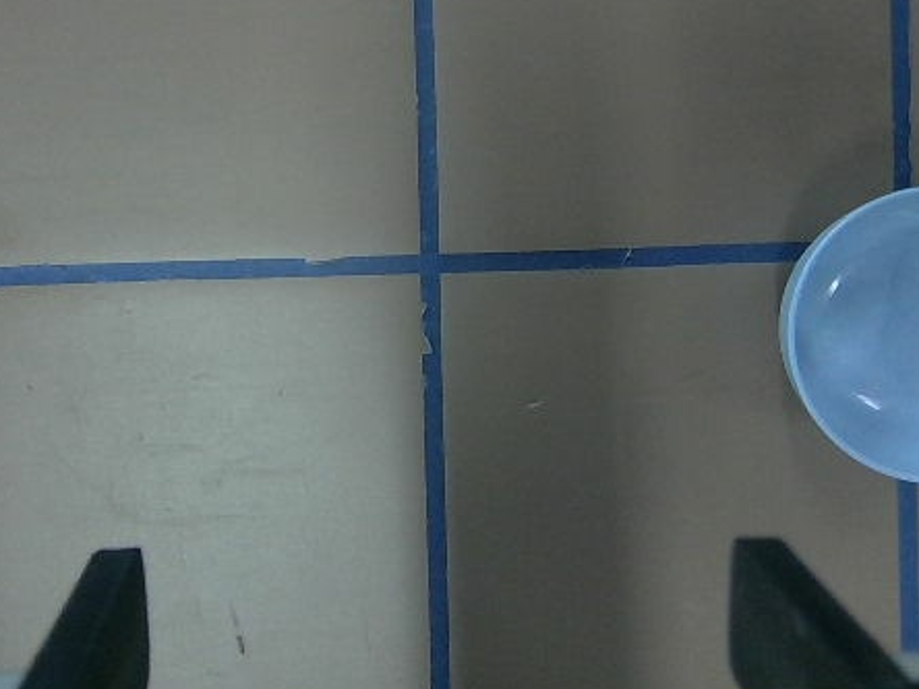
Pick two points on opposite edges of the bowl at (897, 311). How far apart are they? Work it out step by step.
Real span ≈ 12.9 cm
Edge pixels: (897, 193), (897, 476)
Apparent span = 476 - 193 = 283 px
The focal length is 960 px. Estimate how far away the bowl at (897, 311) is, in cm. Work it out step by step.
Distance from the camera = focal length × real span / apparent span = 960 × 12.9 / 283 = 43.8 cm
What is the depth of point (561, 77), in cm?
49.0
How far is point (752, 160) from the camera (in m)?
0.49
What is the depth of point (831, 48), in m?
0.49
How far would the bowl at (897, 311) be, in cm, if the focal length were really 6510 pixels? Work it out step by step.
Distance from the camera = focal length × real span / apparent span = 6510 × 12.9 / 283 = 296.7 cm
